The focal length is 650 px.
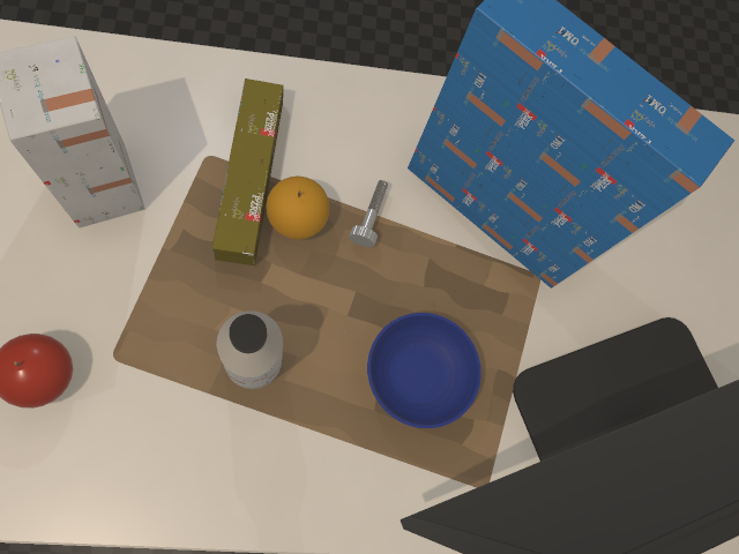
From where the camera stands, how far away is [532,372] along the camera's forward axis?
2.224ft

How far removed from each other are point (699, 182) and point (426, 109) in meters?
0.367

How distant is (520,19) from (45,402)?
514 millimetres

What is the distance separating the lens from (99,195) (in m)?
0.619

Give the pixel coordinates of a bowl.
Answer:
(424, 371)

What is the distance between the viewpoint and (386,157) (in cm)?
73.9

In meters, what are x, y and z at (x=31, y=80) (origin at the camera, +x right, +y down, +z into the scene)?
(-0.264, -0.154, 0.507)

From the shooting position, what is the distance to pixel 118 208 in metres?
0.657

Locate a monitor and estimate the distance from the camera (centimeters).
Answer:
[618, 473], 38.7 centimeters

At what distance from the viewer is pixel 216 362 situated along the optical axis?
64.6 centimetres

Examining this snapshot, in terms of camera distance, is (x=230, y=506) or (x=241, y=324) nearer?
(x=241, y=324)

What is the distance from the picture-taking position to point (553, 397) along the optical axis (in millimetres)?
673

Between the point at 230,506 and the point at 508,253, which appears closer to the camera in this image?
the point at 230,506

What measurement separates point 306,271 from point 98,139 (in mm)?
244

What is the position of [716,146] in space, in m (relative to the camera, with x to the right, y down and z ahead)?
(0.255, -0.097, 0.478)

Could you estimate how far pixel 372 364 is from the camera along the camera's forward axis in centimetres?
64.5

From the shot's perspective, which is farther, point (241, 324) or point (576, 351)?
point (576, 351)

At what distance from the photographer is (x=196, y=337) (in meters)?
0.650

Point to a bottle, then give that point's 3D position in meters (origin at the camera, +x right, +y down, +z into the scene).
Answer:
(251, 349), at (-0.094, 0.057, 0.516)

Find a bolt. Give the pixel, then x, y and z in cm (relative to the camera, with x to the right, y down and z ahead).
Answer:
(366, 231), at (-0.3, -4.8, 67.8)

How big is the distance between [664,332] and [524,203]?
232 mm
